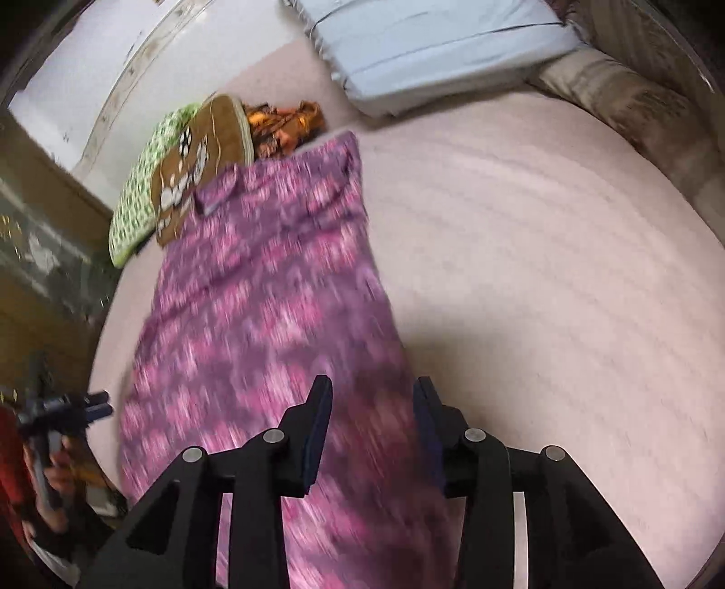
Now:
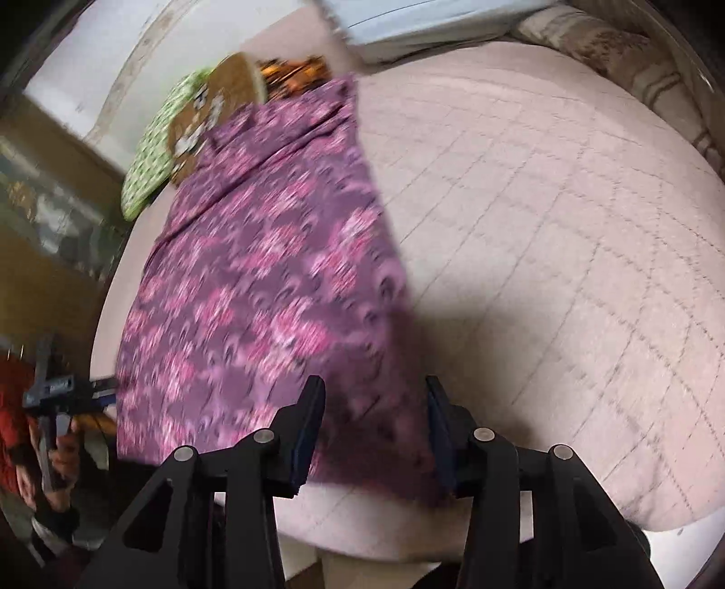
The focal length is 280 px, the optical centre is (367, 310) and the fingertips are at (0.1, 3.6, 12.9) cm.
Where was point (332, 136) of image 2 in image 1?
[336, 235]
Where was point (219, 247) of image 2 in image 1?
[219, 367]
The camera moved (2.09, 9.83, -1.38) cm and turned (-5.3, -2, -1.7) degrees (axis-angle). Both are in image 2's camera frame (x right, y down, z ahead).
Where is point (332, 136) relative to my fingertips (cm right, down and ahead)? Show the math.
In image 1: (336, 235)
Lens distortion: too large to triangulate
Depth by eye ~ 26.2 cm
Right of the camera ~ -3.8 cm
Down from the camera ~ -19.2 cm
From the fingertips = (right, down, depth) - fingertips = (-3.8, -19.2, 26.2) - (0.1, 3.6, 12.9) = (-3.9, -22.8, 13.3) cm
Is that point where the fingertips would close? no
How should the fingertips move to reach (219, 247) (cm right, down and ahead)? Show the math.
In image 1: (219, 367)
Lens distortion: too large to triangulate
Depth by eye ~ 27.6 cm
Right of the camera ~ -16.5 cm
Down from the camera ~ -7.1 cm
From the fingertips = (right, down, depth) - fingertips = (-16.5, -7.1, 27.6) - (0.1, 3.6, 12.9) = (-16.6, -10.7, 14.7) cm
Is that point where the fingertips would close? no
